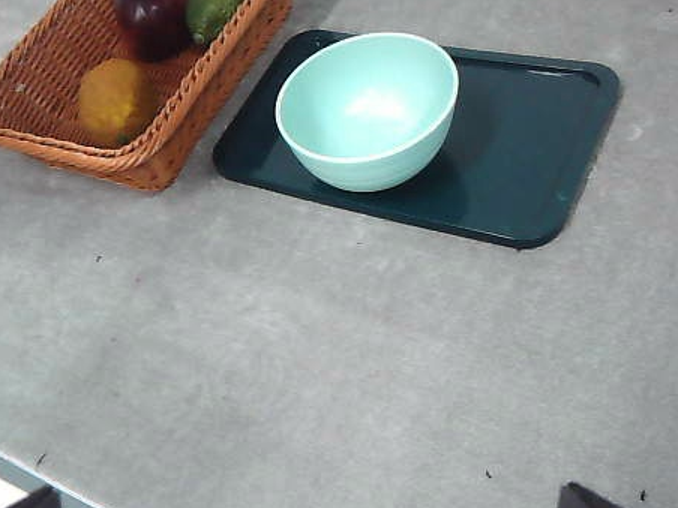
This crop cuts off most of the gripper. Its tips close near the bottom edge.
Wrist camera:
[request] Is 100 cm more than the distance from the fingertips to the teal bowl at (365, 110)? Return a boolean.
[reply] true
